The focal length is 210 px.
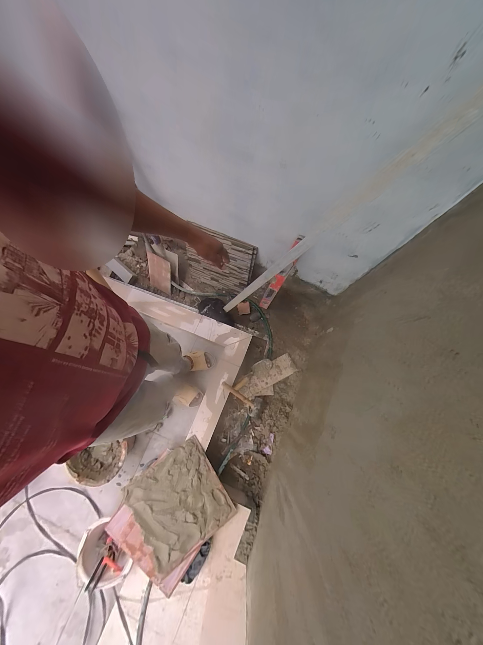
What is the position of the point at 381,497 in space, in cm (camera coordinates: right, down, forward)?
(26.7, 33.5, 39.5)

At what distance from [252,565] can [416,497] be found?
975 millimetres

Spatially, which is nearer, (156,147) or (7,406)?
(7,406)

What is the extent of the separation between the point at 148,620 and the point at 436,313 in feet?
5.264

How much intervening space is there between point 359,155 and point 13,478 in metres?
0.874

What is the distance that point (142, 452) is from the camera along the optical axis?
1.084 meters

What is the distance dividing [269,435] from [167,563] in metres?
0.660

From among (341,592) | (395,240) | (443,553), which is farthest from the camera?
(395,240)

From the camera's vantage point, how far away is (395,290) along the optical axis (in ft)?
2.006

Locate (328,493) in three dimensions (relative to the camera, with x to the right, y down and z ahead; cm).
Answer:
(23.1, 45.4, 54.9)

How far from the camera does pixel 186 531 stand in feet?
2.961

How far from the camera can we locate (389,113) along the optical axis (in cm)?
42.4

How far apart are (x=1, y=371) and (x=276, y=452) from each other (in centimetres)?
120.4

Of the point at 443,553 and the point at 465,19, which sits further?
the point at 465,19

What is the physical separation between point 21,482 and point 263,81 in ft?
2.399

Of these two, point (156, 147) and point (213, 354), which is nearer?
point (156, 147)

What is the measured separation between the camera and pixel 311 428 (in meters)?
0.824

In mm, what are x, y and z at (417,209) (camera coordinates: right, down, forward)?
(490, -313, 575)

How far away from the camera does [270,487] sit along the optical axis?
1004 millimetres

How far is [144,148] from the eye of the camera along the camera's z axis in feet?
2.396

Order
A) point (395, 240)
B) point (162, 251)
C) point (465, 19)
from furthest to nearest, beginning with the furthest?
point (162, 251) > point (395, 240) > point (465, 19)

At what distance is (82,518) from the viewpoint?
3.460 feet

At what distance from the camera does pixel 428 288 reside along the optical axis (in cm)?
48.0
